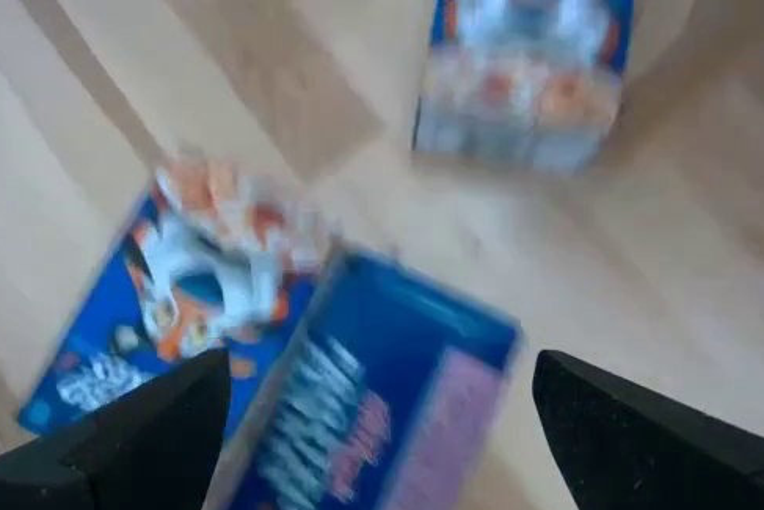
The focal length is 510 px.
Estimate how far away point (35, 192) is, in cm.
24.0
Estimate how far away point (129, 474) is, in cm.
6.4
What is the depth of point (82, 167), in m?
0.24
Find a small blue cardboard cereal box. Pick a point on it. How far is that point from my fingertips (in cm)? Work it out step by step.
Where the fingertips would meet: at (385, 371), depth ≈ 10.9 cm
Small blue cardboard cereal box: at (526, 60), depth ≈ 18.8 cm
Forward = object depth − fingertip depth = 18.8 − 10.9 = 7.9 cm
Right of the fingertips ≈ 6.1 cm
Down from the fingertips ≈ -10.3 cm
Total distance = √(forward² + right² + down²) = √(7.9² + 6.1² + (-10.3)²) = 14.3 cm
